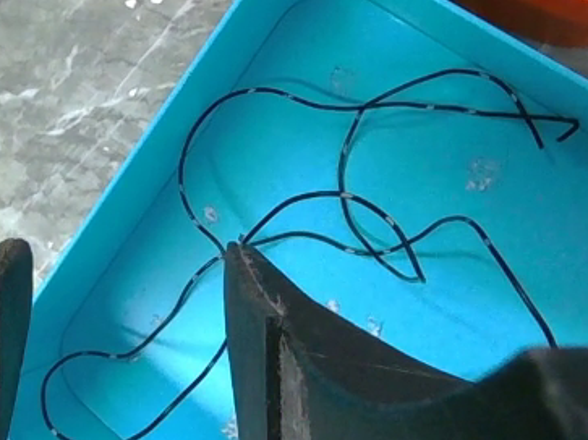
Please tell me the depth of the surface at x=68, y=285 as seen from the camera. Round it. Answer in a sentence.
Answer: It's roughly 9 inches from the lens.
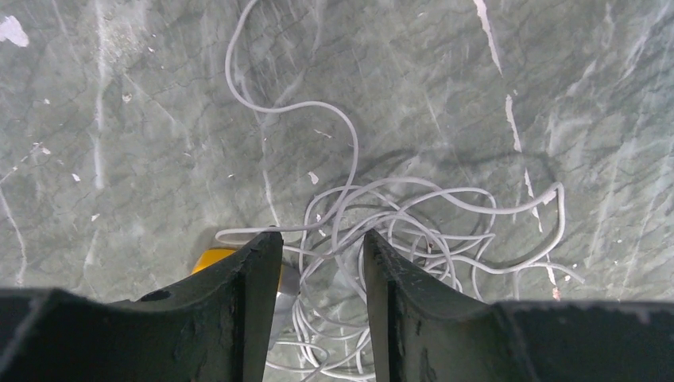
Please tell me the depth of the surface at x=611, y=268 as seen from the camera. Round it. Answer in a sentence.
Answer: It's roughly 8 inches from the lens.
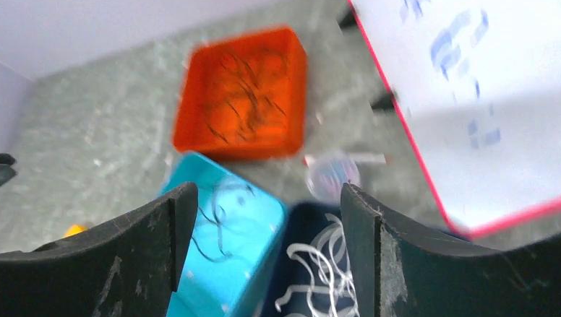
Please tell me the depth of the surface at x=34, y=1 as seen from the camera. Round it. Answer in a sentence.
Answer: It's roughly 23 inches from the lens.
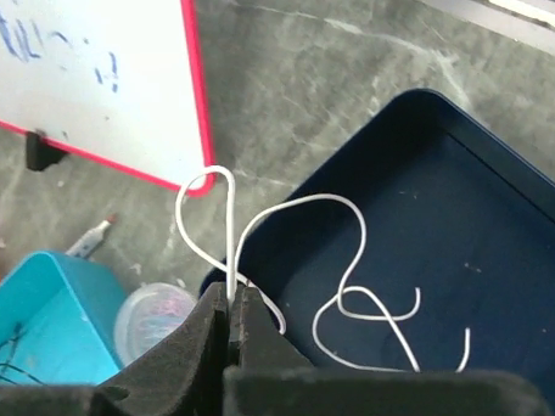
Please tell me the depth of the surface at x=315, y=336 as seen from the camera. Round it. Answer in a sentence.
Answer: It's roughly 13 inches from the lens.
